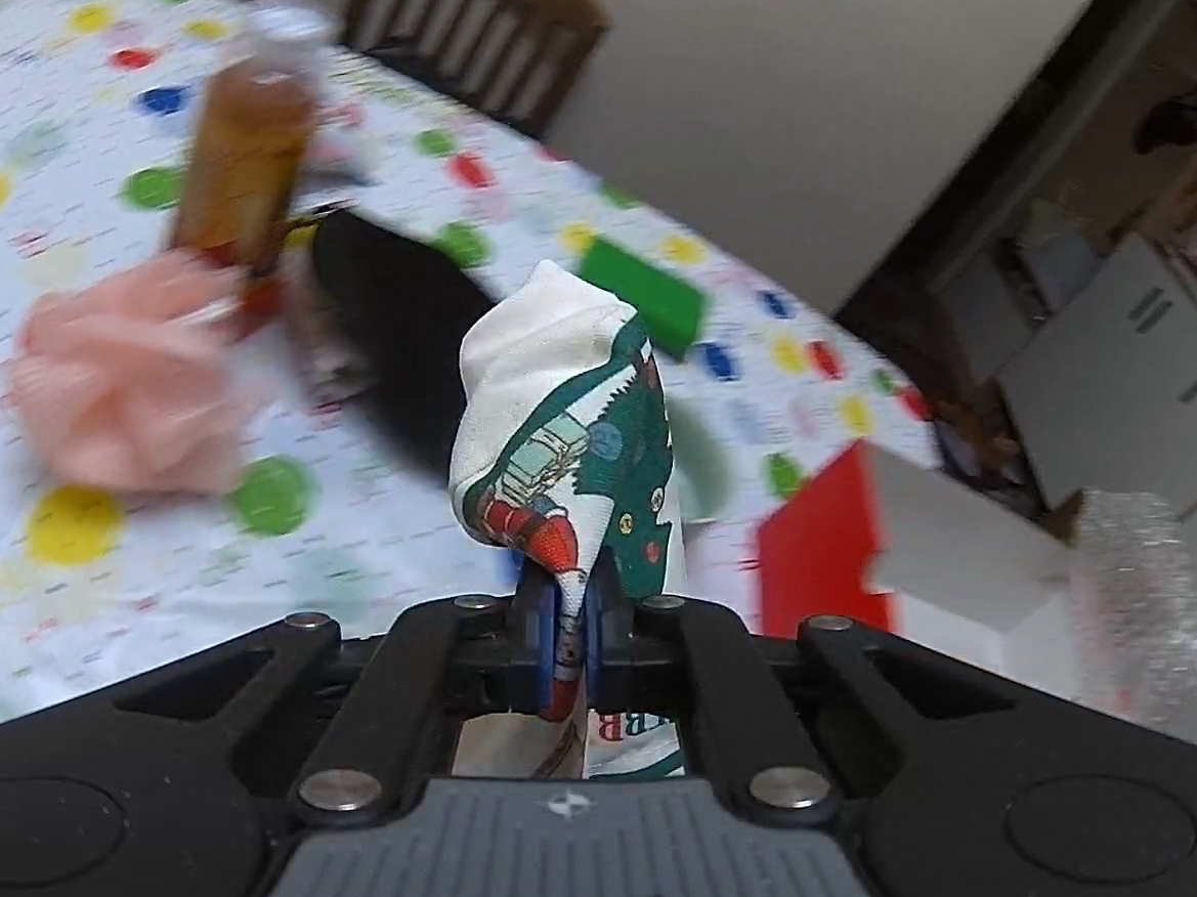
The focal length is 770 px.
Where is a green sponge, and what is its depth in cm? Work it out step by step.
Position in the image: (673, 305)
Opposite edges: (583, 257), (698, 330)
Apparent size = √((698 - 583)² + (330 - 257)²) = 136 px
Real size ≈ 9.9 cm
Distance = focal length · real size / apparent size = 770 · 9.9 / 136 = 56.1 cm
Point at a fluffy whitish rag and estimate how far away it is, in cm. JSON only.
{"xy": [564, 463], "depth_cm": 12.8}
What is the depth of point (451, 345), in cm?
40.3
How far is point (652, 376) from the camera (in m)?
0.14
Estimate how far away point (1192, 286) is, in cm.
176.0
